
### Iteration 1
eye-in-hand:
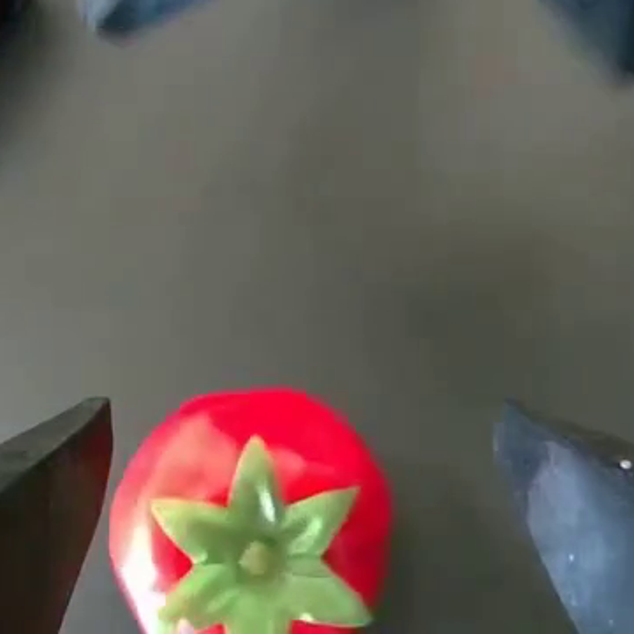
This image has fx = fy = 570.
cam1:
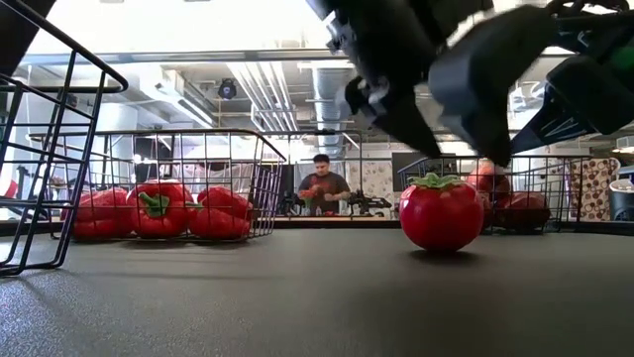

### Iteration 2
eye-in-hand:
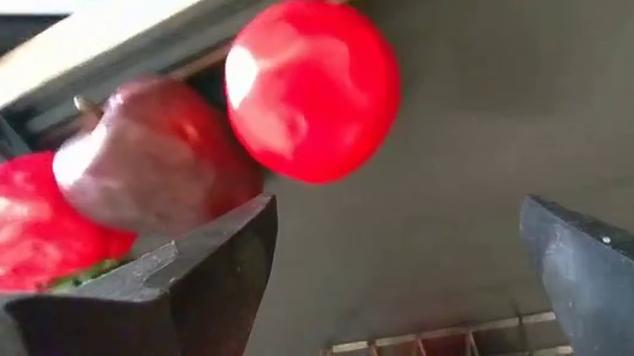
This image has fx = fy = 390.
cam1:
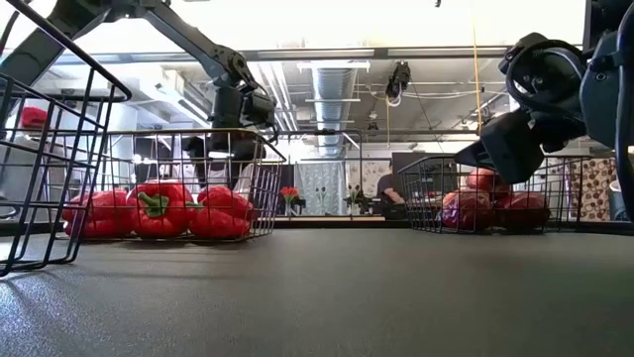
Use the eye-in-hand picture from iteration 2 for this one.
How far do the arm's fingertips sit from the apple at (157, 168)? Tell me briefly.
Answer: Around 9.4 cm to the apple at (157, 168).
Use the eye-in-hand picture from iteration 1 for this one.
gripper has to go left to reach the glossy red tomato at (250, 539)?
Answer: Yes.
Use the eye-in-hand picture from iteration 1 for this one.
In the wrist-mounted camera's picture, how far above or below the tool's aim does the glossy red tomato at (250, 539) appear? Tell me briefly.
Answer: Approximately 2.2 cm down.
